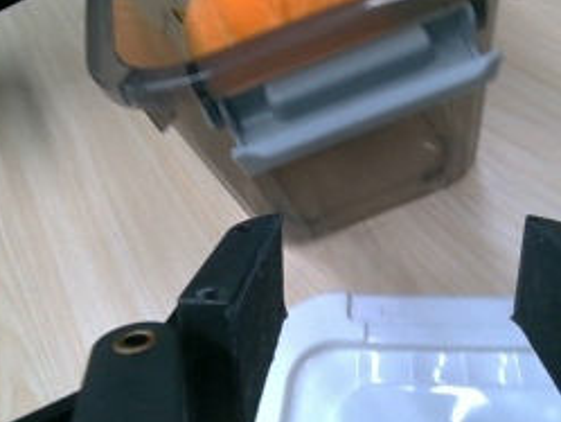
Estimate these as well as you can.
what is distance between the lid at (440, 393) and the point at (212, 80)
About 13.2 centimeters

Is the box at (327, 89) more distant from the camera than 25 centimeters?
No

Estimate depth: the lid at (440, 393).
About 16.8 centimeters

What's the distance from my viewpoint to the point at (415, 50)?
About 15.8 centimeters

